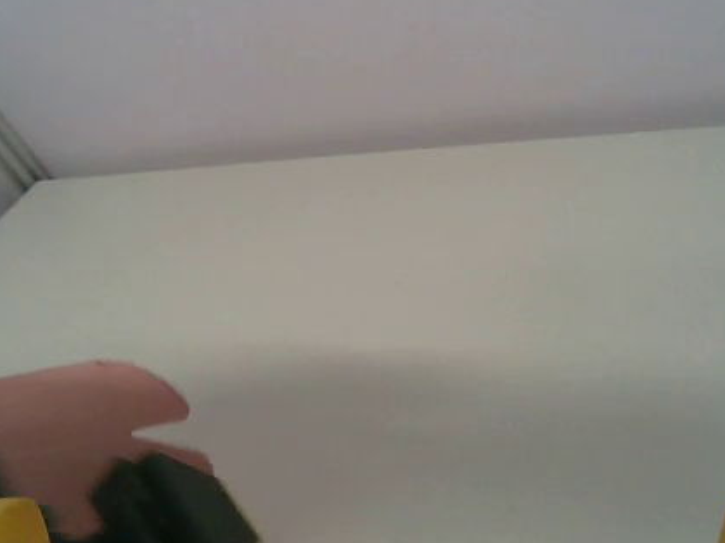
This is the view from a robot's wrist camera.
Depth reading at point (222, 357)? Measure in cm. 52.2
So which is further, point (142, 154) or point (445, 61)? point (142, 154)
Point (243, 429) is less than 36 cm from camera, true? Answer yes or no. No.
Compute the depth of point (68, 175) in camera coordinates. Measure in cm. 93.2
